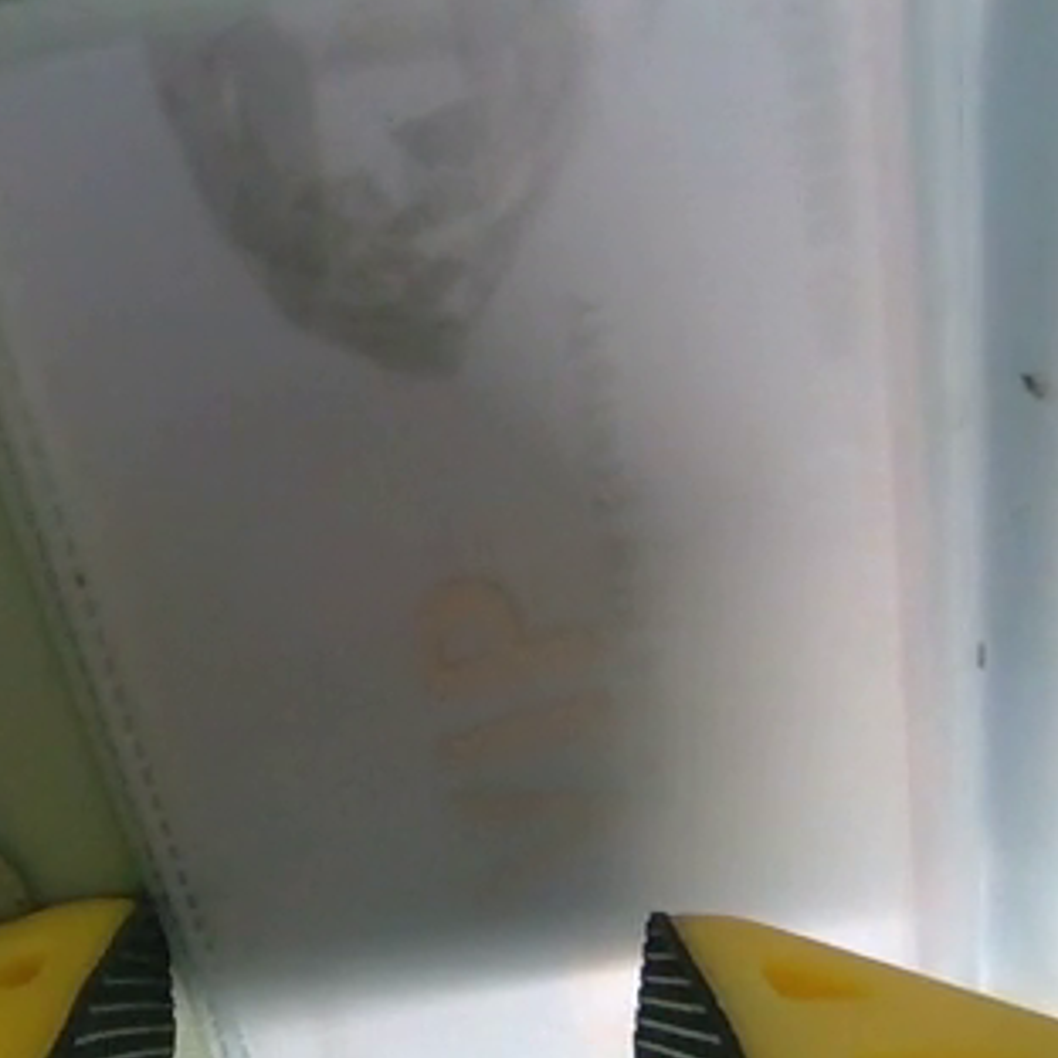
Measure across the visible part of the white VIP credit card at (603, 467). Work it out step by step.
Physical size ≈ 5.5 cm
Edges: (66, 633), (912, 372)
Size in the image = √((912 - 66)² + (633 - 372)²) = 885 px
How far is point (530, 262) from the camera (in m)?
0.077
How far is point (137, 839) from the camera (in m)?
0.085
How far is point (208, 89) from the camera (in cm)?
7.0
